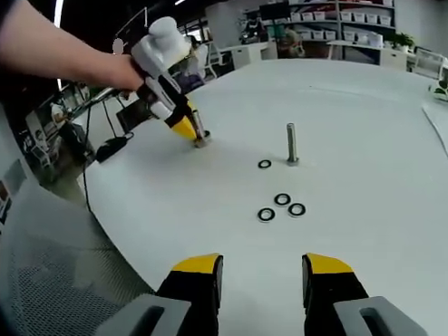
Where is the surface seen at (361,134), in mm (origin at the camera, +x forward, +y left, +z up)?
(262, -231, 60)

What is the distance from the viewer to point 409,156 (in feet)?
0.62

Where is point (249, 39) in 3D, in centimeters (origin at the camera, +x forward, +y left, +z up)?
(406.8, -52.7, 329.5)

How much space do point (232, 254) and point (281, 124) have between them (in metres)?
0.26

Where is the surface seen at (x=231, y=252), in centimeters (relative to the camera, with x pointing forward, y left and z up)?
(17.9, -0.6, -8.5)

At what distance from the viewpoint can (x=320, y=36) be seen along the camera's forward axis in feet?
12.03

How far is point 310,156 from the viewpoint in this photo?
0.840 feet

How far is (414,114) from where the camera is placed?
26.3cm

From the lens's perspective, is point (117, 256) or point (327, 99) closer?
point (117, 256)

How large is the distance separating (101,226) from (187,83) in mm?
2363

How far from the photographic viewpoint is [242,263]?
0.17m

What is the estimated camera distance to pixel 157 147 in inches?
16.68

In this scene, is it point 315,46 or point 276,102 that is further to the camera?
point 315,46

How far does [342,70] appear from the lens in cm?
61.2

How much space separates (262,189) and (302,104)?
276mm

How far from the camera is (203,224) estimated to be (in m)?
0.22

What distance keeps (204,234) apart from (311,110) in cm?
32.9

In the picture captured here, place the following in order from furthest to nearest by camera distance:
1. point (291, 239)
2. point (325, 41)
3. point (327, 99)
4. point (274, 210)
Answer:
point (325, 41), point (327, 99), point (274, 210), point (291, 239)

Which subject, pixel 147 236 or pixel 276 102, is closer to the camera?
pixel 147 236

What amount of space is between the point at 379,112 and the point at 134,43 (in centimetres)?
87.9

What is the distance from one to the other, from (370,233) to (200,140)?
0.30 meters

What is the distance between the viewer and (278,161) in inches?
10.55

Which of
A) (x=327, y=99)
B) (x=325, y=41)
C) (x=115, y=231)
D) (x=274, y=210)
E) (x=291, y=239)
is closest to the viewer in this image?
(x=291, y=239)
